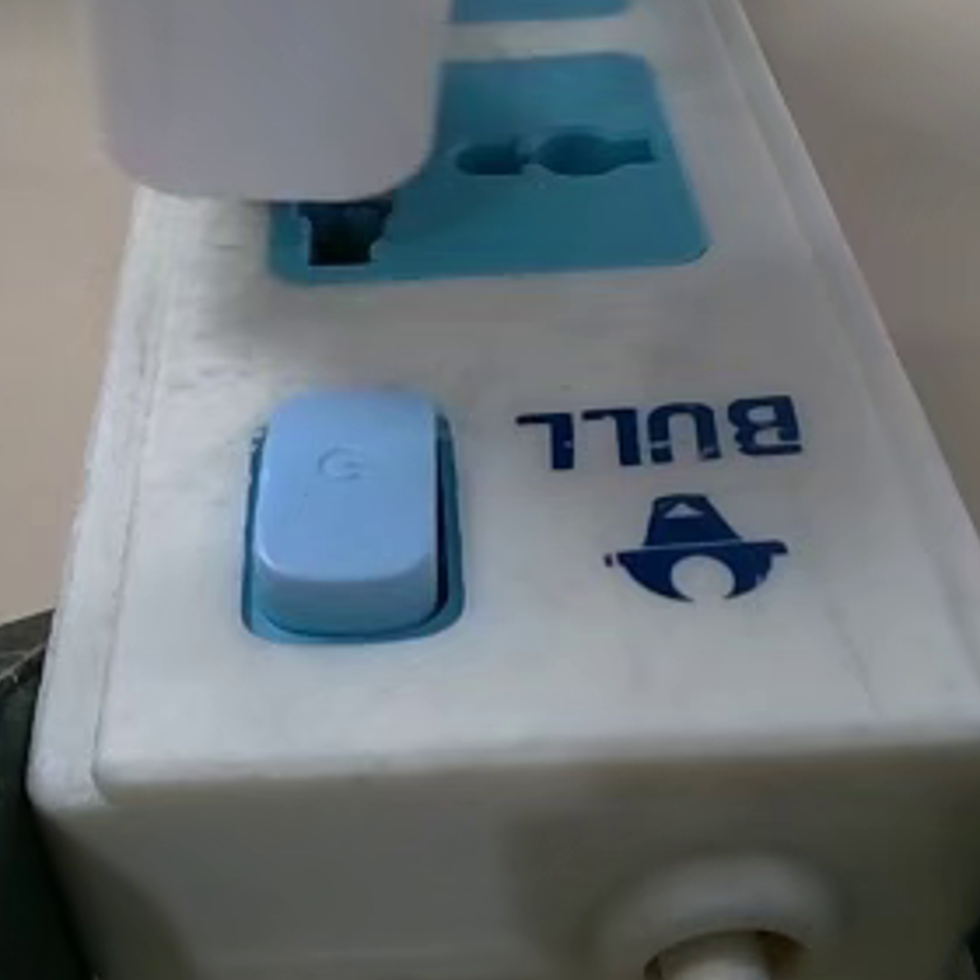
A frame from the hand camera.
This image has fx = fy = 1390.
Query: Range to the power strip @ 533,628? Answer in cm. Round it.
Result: 7 centimetres
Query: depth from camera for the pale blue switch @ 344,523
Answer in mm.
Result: 75 millimetres
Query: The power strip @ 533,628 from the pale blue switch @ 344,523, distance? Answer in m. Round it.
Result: 0.01 metres
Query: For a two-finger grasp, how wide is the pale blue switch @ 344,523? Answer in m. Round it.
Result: 0.01 metres
